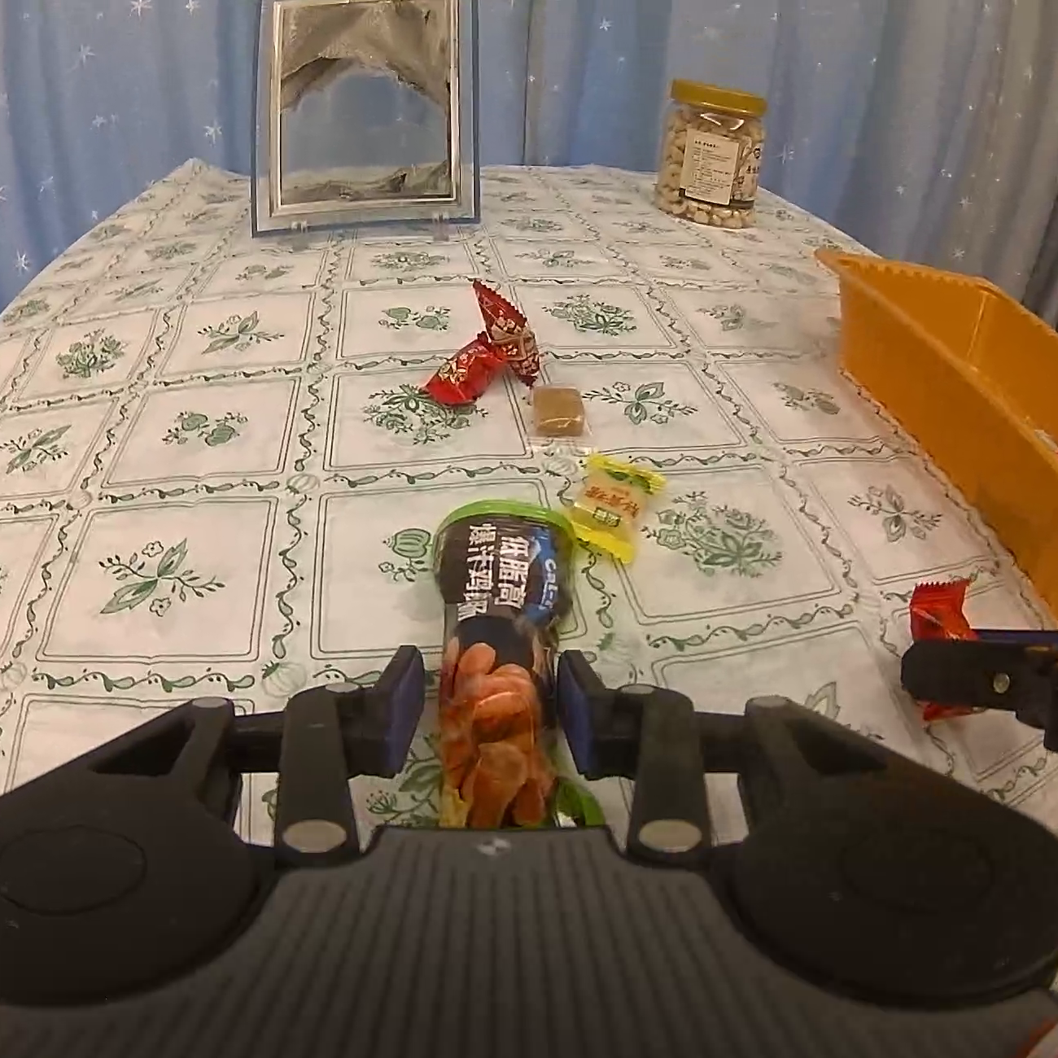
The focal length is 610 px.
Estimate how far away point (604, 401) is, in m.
0.275
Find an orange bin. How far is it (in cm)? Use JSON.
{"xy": [958, 361], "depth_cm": 21.1}
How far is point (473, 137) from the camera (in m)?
0.395
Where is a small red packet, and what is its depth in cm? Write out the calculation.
Pixel: (465, 376)
Opposite edges: (436, 401), (497, 349)
Span in pixels = sqrt((497 - 436)**2 + (401 - 349)**2) = 80 px
Physical span ~ 3.6 cm
Depth = focal length * physical span / span in pixels = 610 * 3.6 / 80 = 27.4 cm
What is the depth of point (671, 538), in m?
0.213
